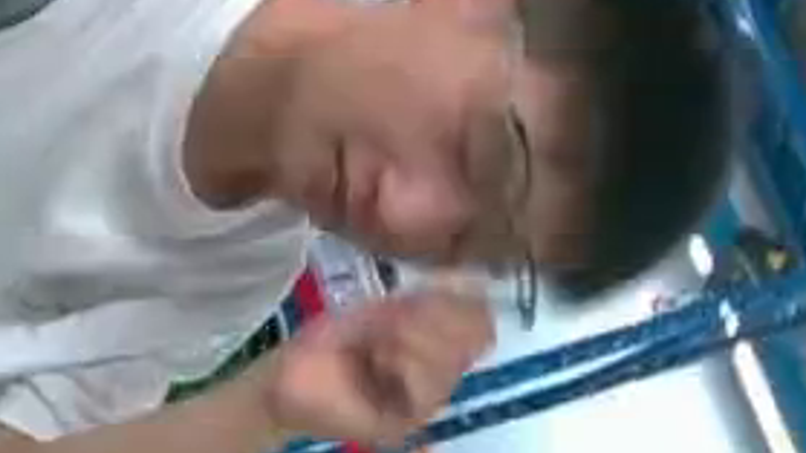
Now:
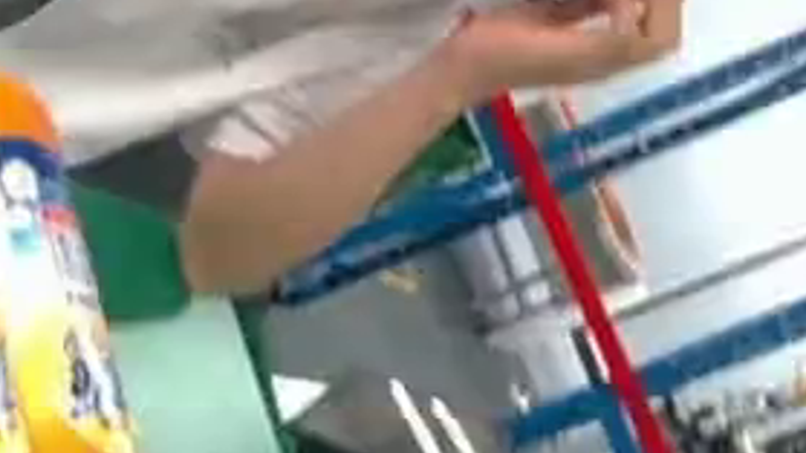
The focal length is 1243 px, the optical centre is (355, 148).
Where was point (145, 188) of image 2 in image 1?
out of view
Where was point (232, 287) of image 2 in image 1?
out of view
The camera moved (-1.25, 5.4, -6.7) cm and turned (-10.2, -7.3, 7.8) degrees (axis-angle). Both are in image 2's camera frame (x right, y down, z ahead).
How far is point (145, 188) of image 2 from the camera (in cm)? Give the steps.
Match in image 1: out of view, so can't triangulate
Estimated depth ≈ 91.6 cm
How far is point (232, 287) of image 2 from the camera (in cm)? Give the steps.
Match in image 1: out of view, so can't triangulate
Estimated depth ≈ 94.4 cm
